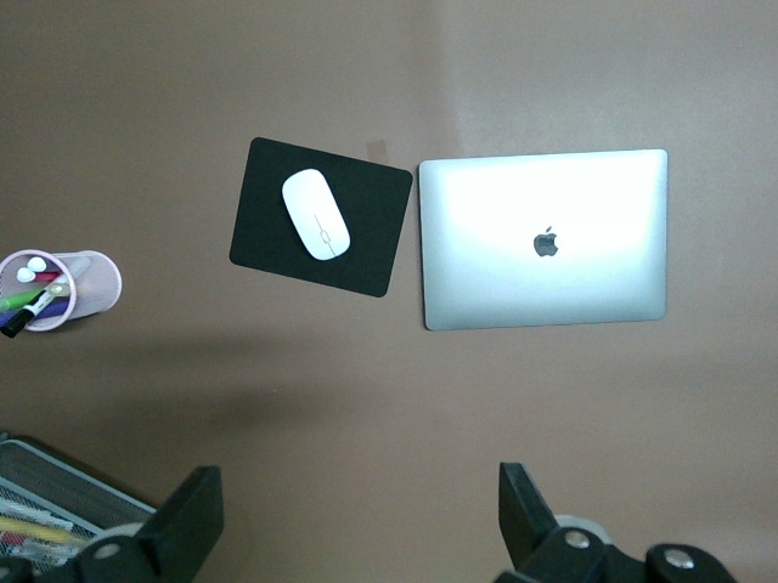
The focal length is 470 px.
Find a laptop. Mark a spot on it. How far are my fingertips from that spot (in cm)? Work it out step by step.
Where the fingertips would meet: at (363, 474), depth ~ 16.4 cm
Laptop: at (547, 239), depth ~ 58.3 cm
Forward = object depth - fingertip depth = 58.3 - 16.4 = 41.9 cm
Right of the fingertips ~ 20.2 cm
Down from the fingertips ~ -13.3 cm
Straight-line distance = sqrt(forward**2 + right**2 + down**2) = sqrt(41.9**2 + 20.2**2 + (-13.3)**2) = 48.4 cm
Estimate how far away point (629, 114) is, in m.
0.570
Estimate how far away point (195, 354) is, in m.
0.619
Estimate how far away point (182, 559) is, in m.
0.123
